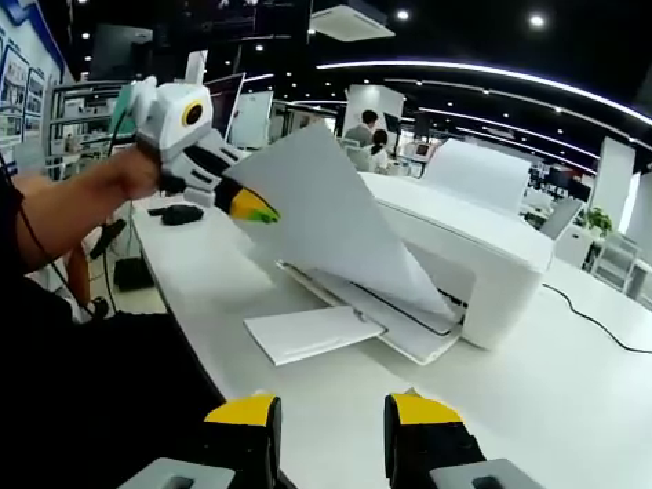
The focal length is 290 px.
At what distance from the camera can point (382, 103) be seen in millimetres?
4725

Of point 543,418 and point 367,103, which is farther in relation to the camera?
point 367,103

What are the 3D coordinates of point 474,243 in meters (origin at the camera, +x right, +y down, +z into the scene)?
(0.145, -0.003, 0.256)

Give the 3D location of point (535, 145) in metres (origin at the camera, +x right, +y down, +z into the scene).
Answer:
(4.201, -2.101, 4.497)

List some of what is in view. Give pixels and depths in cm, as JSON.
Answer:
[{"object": "boxy white plastic printer", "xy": [476, 262], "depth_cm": 26.0}, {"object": "thin white paper sheet", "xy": [338, 221], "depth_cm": 25.6}]

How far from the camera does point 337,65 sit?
173.98 inches

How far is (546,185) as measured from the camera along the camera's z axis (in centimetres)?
434.9

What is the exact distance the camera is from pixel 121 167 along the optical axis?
0.255 m

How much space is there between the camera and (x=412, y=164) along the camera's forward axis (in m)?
3.610

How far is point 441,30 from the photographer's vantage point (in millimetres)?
2750

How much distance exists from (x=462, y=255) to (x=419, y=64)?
4607 millimetres

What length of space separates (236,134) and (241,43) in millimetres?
2171

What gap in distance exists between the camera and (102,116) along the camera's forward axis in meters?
3.325

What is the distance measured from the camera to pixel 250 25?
2.275 ft

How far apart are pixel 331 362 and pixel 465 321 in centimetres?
17.3

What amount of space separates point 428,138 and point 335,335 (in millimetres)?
3881

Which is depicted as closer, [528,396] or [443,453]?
[443,453]

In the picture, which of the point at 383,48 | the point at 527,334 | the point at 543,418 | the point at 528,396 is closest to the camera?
the point at 543,418
